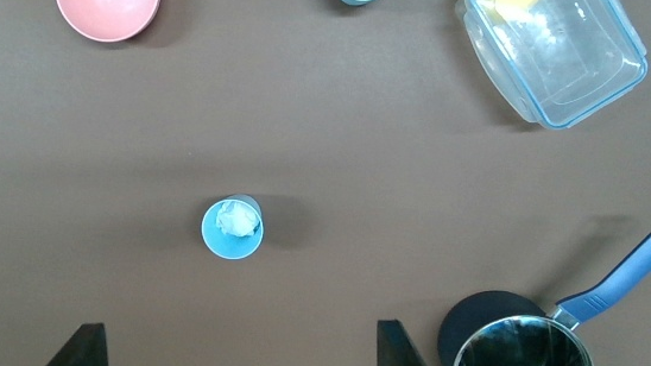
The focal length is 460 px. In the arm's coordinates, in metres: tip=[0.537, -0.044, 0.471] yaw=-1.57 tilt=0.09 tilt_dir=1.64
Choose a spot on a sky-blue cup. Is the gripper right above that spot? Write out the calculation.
Sky-blue cup: at (227, 246)
Where the gripper would land: (294, 161)
Gap right in the picture ≈ -0.087 m
Gap up in the picture ≈ -0.107 m
Picture right, in the arm's axes = (cos(yaw), sin(yaw)) = (cos(-1.57), sin(-1.57)) = (0.001, -1.000)
Picture up, in the arm's axes = (-sin(yaw), cos(yaw)) = (1.000, 0.001)
Move = gap right × picture right + gap up × picture up = -0.087 × (0.001, -1.000) + (-0.107) × (1.000, 0.001) = (-0.107, 0.087) m
New position = tip + move = (0.537, -0.044) + (-0.107, 0.087) = (0.430, 0.043) m
Length of the move = √((-0.107)² + 0.087²) = 0.138 m
Lined up (within 0.02 m)? 0.138 ≥ 0.02, so no
